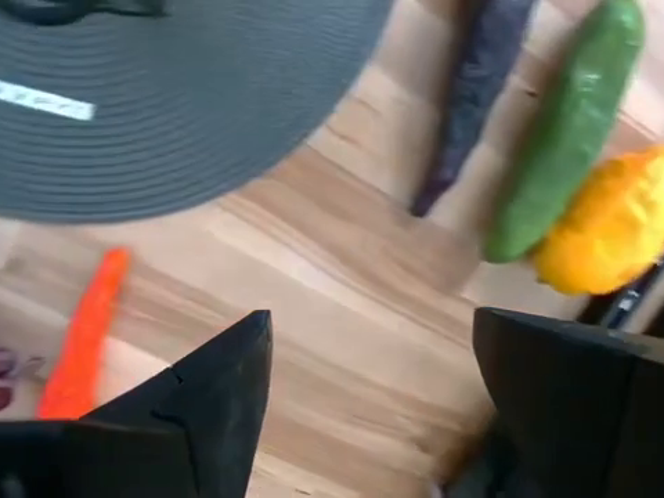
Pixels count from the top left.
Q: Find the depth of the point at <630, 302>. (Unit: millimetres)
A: 304 millimeters
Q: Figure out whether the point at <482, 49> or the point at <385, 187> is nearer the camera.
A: the point at <482, 49>
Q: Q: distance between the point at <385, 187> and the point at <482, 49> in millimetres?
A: 95 millimeters
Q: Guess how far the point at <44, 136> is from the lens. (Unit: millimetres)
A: 249 millimeters
